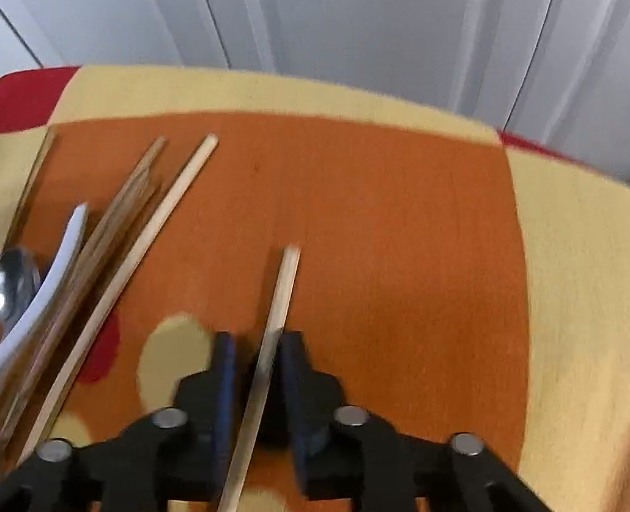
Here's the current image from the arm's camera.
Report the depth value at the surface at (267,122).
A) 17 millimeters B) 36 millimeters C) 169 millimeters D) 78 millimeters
C
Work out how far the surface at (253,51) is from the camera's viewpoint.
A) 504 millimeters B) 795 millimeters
A
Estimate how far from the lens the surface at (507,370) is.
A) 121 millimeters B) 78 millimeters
A
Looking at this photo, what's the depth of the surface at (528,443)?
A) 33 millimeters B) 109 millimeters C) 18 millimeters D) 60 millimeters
B
